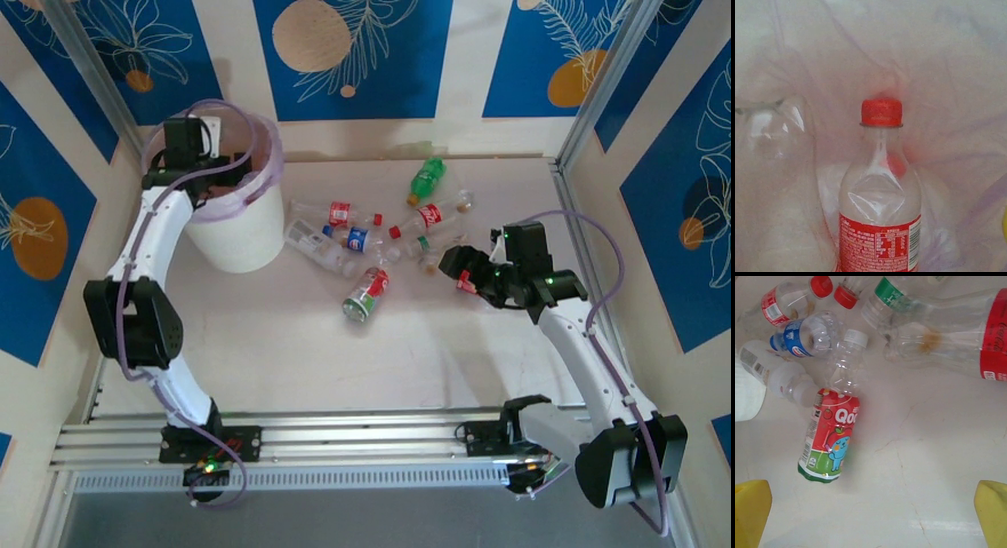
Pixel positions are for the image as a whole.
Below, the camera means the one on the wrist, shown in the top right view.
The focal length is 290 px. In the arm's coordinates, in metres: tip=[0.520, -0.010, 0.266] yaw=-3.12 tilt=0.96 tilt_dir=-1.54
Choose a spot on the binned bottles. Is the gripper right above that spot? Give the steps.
Binned bottles: at (879, 226)
Going straight down, the gripper lands at: (865, 242)
Gap right in the picture ~ 0.010 m
Gap up in the picture ~ 0.010 m
Picture right, in the arm's axes = (cos(yaw), sin(yaw)) = (cos(-3.12), sin(-3.12)) = (-1.000, -0.022)
Picture up, in the arm's axes = (-sin(yaw), cos(yaw)) = (0.022, -1.000)
Move = gap right * picture right + gap up * picture up = 0.010 * (-1.000, -0.022) + 0.010 * (0.022, -1.000) = (-0.010, -0.010) m
Goal = tip + move = (0.520, -0.010) + (-0.010, -0.010) = (0.510, -0.020) m
Length of the move = sqrt((-0.010)**2 + (-0.010)**2) = 0.014 m
Lined up (within 0.02 m)? 0.014 < 0.02, so yes
